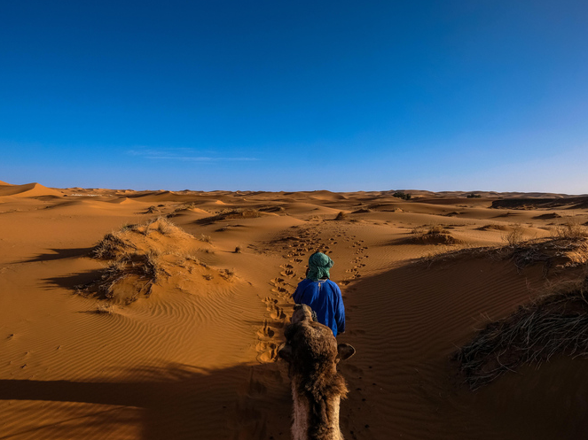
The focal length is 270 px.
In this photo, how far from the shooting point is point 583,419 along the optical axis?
229cm

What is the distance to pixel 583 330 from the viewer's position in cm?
269

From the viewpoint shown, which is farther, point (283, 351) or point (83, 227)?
point (83, 227)

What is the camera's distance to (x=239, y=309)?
6440mm

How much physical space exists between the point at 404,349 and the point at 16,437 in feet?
16.9

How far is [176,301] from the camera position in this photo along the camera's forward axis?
6.33 metres

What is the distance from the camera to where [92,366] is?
4.03m

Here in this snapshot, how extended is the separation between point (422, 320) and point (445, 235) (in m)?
7.27

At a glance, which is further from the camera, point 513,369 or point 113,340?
point 113,340

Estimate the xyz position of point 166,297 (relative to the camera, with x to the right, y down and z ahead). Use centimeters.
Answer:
(-296, 182, 639)

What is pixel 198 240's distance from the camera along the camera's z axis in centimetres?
1200

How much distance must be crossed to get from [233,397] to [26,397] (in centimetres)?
245

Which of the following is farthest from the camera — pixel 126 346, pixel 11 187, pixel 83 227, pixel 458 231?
pixel 11 187

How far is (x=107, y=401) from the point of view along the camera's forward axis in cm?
340

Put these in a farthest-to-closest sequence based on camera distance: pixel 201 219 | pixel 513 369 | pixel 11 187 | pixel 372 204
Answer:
1. pixel 11 187
2. pixel 372 204
3. pixel 201 219
4. pixel 513 369

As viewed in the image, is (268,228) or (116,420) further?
(268,228)

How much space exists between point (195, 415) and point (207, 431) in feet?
0.95

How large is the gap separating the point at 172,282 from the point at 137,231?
434 centimetres

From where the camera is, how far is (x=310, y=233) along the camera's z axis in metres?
15.4

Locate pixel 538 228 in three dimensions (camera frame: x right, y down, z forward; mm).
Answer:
(12323, 465, 13373)

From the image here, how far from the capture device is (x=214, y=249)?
1135 centimetres

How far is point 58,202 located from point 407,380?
141ft

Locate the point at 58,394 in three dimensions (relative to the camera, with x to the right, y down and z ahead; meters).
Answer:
(-2.90, 2.17, 3.44)
